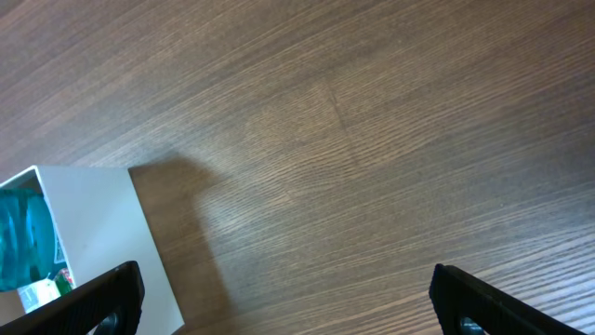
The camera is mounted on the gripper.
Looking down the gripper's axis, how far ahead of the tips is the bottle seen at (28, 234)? 0.114 meters
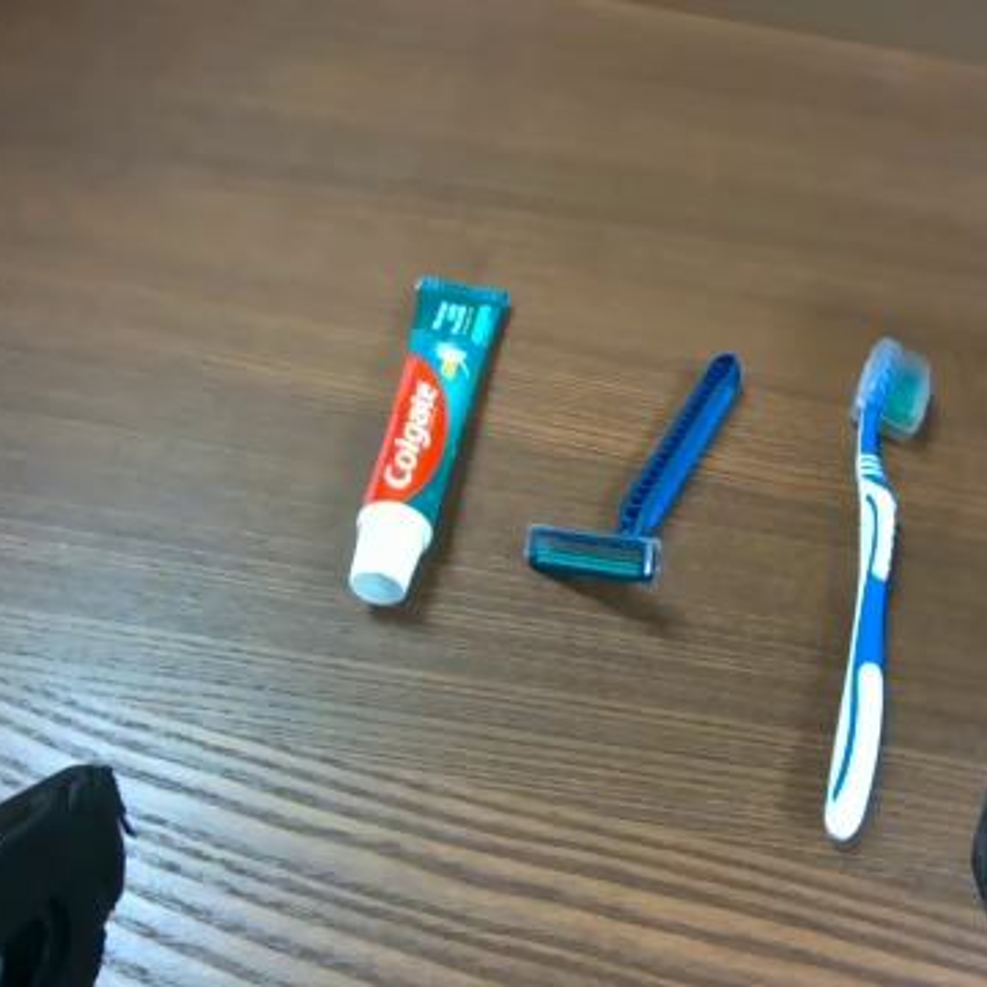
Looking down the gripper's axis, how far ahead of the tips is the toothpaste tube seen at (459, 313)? 0.246 meters
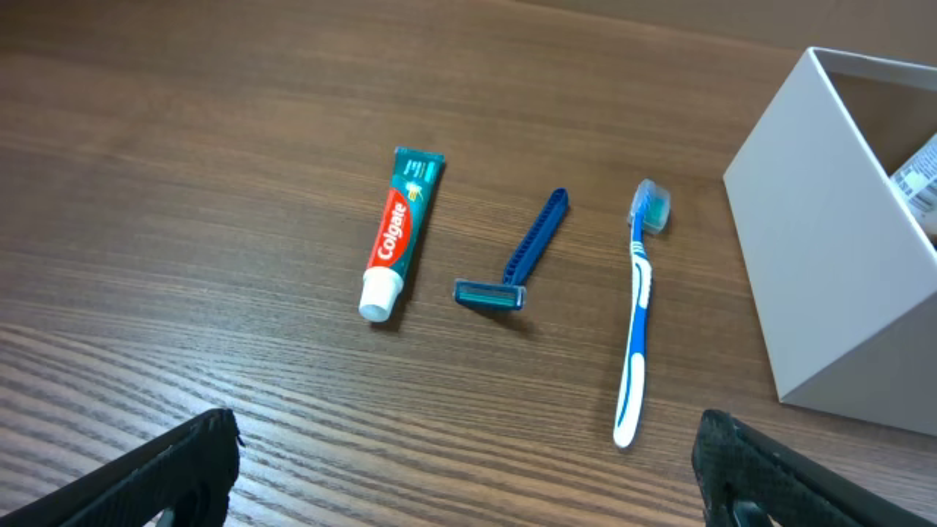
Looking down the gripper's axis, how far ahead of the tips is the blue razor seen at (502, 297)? 0.152 meters
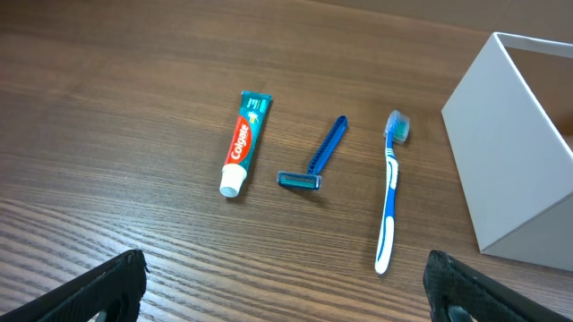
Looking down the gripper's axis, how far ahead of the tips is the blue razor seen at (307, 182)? 0.153 meters
